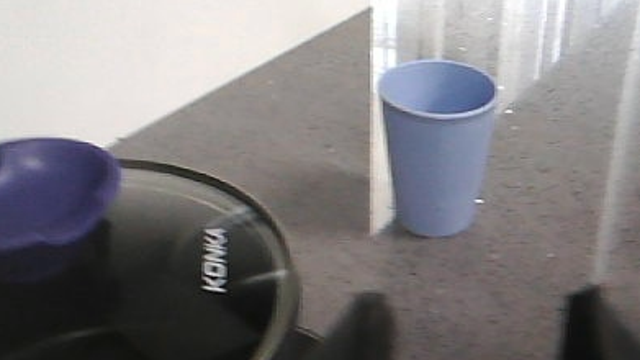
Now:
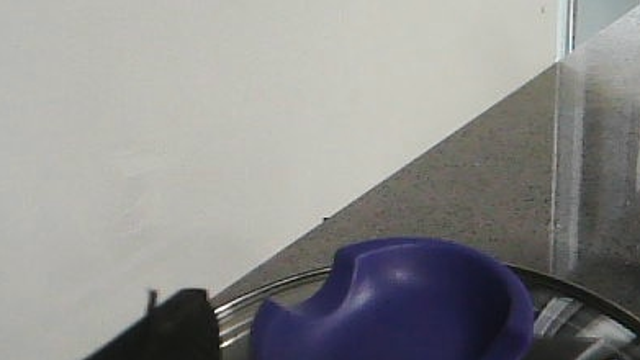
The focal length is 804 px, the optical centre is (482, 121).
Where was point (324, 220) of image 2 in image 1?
[118, 139]
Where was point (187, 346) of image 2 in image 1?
on the gripper
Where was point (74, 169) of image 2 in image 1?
out of view
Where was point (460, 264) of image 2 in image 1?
[87, 155]
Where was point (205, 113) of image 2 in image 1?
out of view
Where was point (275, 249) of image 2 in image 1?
hidden
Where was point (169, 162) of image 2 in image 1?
out of view
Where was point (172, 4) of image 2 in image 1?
out of view
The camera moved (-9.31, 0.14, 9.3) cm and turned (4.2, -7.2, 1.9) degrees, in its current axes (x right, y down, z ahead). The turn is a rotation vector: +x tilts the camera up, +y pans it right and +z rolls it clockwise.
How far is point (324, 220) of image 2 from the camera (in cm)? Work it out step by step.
Same point in image 1: (118, 139)
Lens distortion: small
Corrected for the turn = (118, 139) rotated by (-4.2, 7.2, -1.9) degrees = (234, 206)
Parallax in x = 234 − 324 = -90 px
Pixels from centre = 234 − 482 = -248 px
Depth = (focal length × move right − pixels from centre × move ahead) / parallax = (804 × (-9.31) − (-248) × 9.3) / (-90) = (-7485.24 − (-2306.4)) / (-90) = -5178.84 / (-90) = 57.5 cm
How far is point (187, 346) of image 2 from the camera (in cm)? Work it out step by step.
Same point in image 1: it moves with the camera, so can't triangulate
Estimated depth ≈ 9.6 cm
